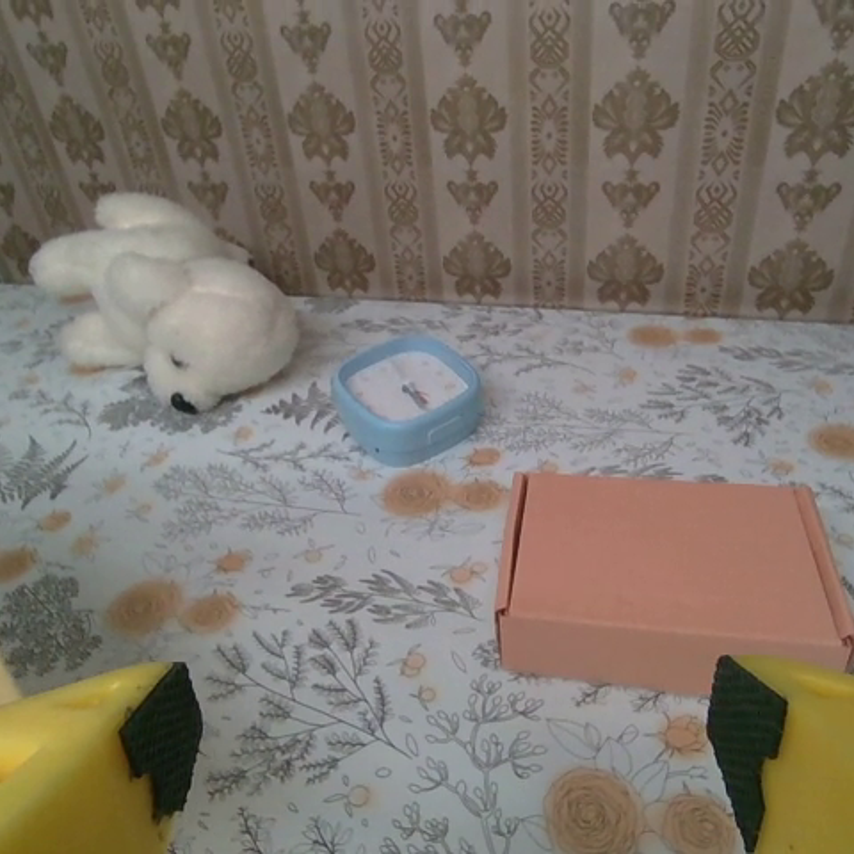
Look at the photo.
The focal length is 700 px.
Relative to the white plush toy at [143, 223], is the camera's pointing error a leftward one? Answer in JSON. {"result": "no"}
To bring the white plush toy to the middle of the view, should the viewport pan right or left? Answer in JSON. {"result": "left"}
